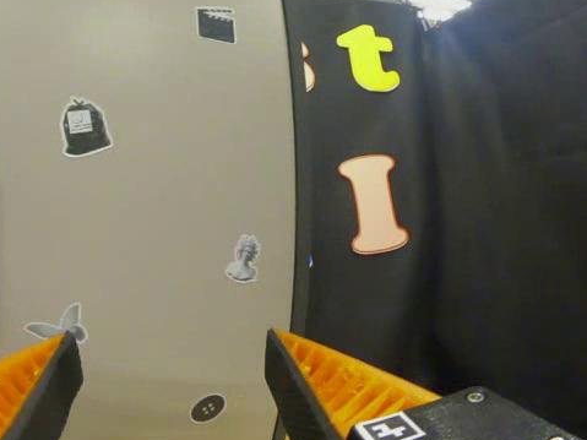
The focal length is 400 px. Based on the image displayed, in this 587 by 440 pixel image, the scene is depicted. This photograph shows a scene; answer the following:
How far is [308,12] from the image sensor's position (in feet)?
3.374

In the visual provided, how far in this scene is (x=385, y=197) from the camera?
99.7cm

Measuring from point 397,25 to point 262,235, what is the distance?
1.094 metres

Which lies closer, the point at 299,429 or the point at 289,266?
the point at 299,429

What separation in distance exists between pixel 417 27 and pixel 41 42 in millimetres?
1232

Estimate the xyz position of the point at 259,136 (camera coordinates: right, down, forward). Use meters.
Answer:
(-0.030, -0.086, 0.350)

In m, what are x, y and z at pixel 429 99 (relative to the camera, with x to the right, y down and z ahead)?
(0.429, -0.376, 1.084)

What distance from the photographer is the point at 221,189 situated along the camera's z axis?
0.325 meters

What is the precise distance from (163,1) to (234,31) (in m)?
0.077

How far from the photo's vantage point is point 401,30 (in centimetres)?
110.2

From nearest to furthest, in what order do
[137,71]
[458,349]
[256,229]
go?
[137,71] → [256,229] → [458,349]

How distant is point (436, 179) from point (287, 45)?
2.575 feet

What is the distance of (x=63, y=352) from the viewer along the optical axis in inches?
4.89

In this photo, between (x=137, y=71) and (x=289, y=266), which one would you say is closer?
(x=137, y=71)

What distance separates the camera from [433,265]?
3.307 ft

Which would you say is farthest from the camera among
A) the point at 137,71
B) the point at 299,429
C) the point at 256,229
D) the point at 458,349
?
the point at 458,349

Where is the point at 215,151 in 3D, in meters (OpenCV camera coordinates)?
(-0.065, -0.065, 0.319)

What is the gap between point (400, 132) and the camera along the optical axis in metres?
1.034

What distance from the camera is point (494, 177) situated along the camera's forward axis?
2.979 ft

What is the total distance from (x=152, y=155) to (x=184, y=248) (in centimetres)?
8.9

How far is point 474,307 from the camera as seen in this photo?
902 millimetres

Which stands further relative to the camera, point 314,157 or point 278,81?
point 314,157

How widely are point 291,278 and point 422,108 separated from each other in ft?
2.893
